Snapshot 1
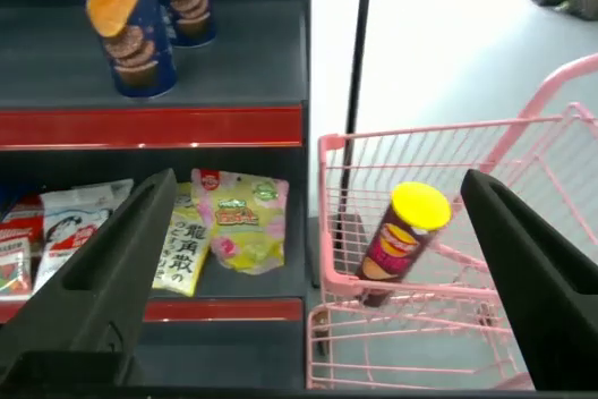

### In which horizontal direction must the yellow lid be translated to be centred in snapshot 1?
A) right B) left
B

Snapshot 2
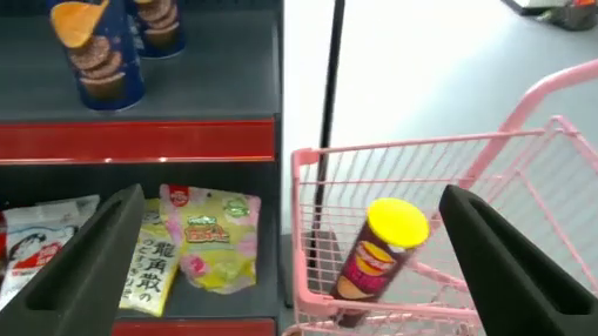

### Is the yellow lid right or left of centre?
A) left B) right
B

